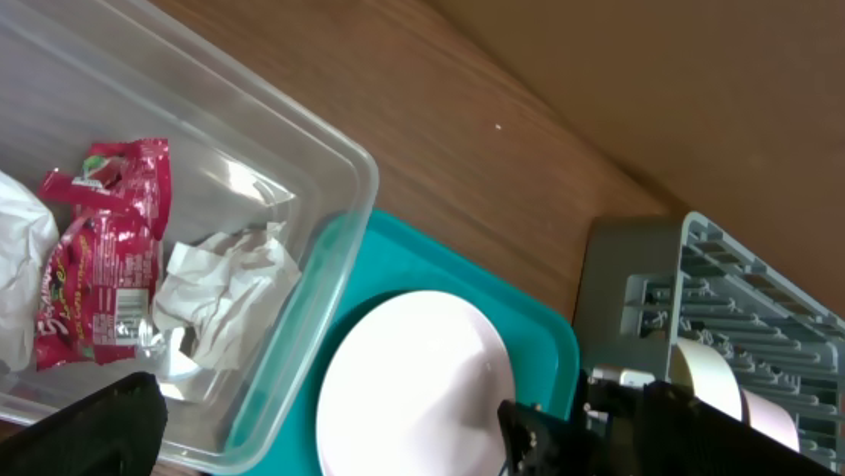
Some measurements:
I need to move sideways to line up with the white plate at <418, 383>, and the move is 1.4cm to the right.
The range from the camera to the white plate at <418, 383> is 40.4cm.
